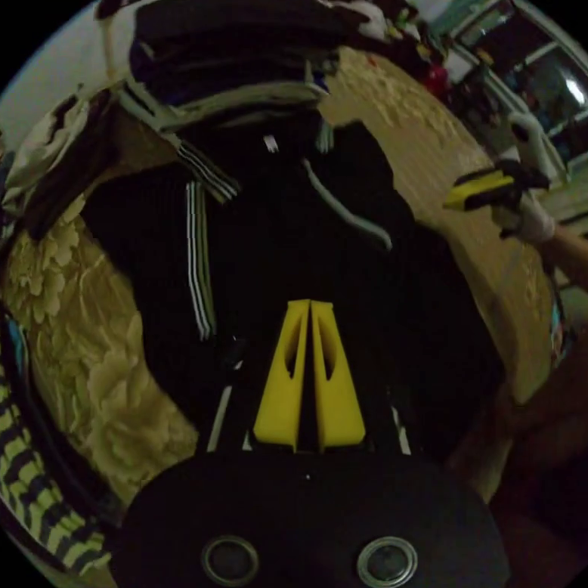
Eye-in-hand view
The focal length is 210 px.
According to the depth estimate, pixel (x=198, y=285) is 0.21 metres from the camera.
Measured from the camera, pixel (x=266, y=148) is 0.27 metres away.
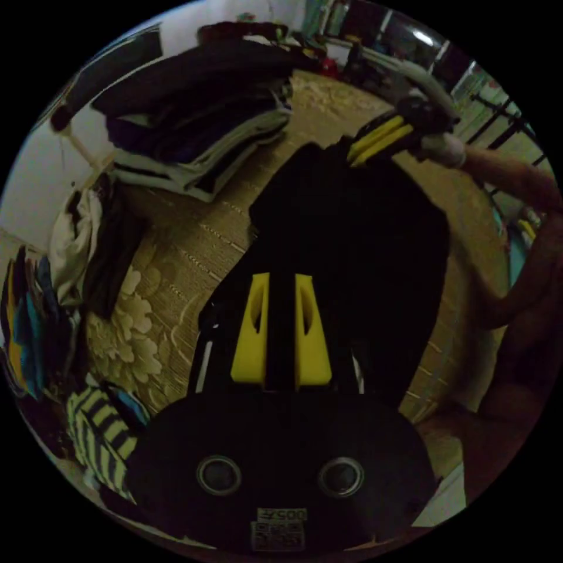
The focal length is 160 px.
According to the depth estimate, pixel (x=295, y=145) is 0.26 metres from the camera.
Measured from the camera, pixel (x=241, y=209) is 0.23 metres away.
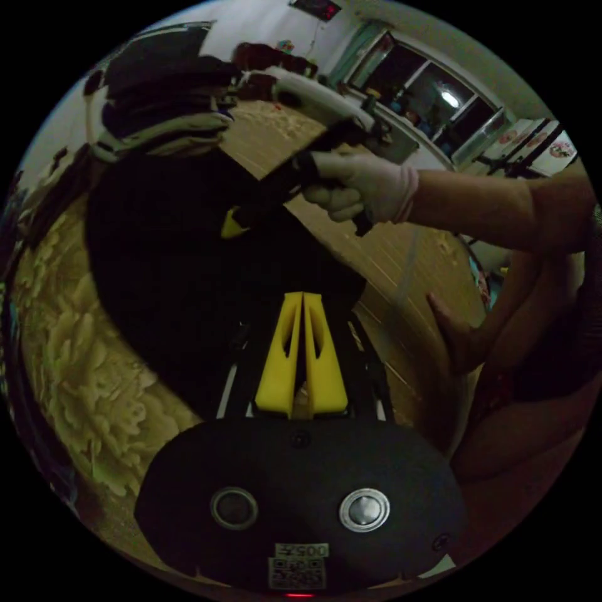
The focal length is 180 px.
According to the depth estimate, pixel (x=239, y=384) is 0.07 metres from the camera.
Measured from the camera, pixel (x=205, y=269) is 0.18 metres away.
